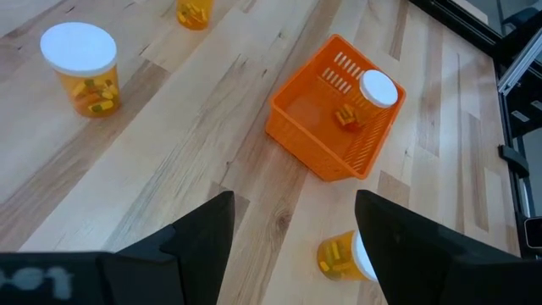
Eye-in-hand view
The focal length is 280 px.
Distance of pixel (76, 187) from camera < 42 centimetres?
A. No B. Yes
B
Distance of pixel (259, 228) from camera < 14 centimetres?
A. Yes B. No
B
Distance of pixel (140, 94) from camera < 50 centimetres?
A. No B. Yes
B
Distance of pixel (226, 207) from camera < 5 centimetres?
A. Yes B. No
B
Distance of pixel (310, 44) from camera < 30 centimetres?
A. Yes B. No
B
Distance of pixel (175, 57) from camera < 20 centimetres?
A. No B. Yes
A
